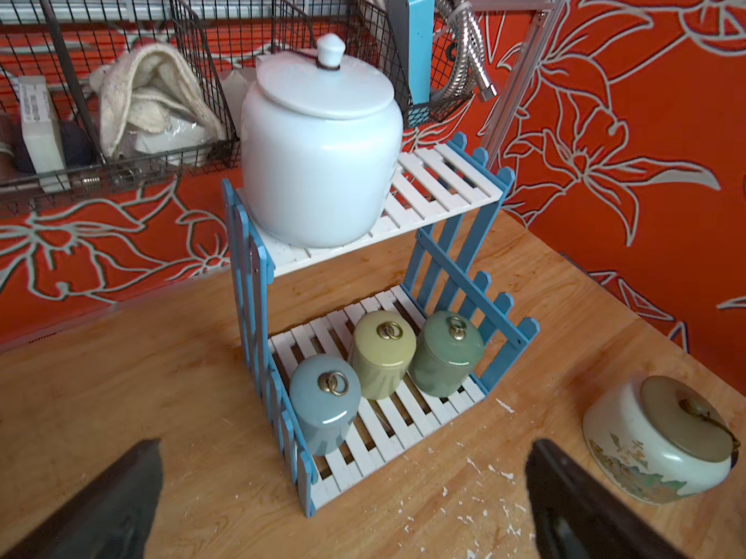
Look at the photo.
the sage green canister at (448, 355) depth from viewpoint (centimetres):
45.8
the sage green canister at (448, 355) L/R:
right
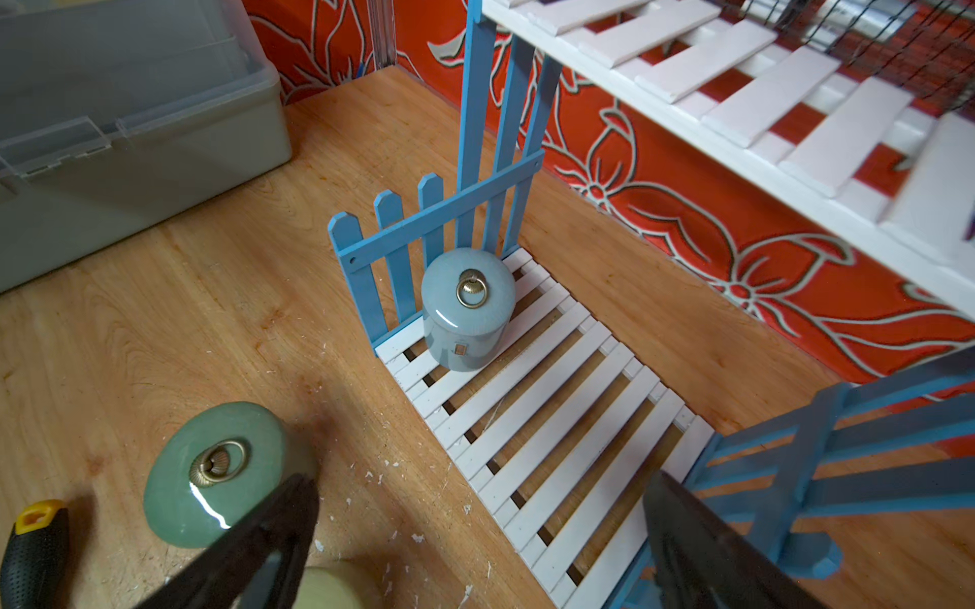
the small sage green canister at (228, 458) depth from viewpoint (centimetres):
21.5
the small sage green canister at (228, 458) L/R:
left
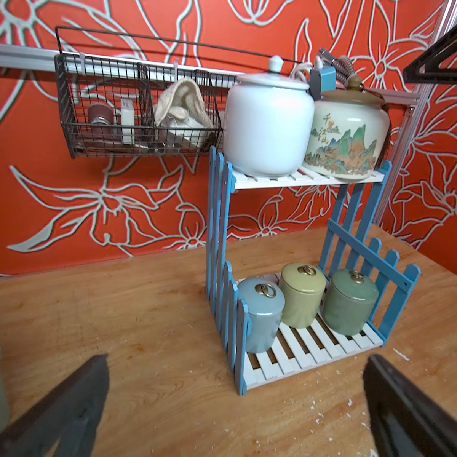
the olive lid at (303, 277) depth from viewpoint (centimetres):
45.1
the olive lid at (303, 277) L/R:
right
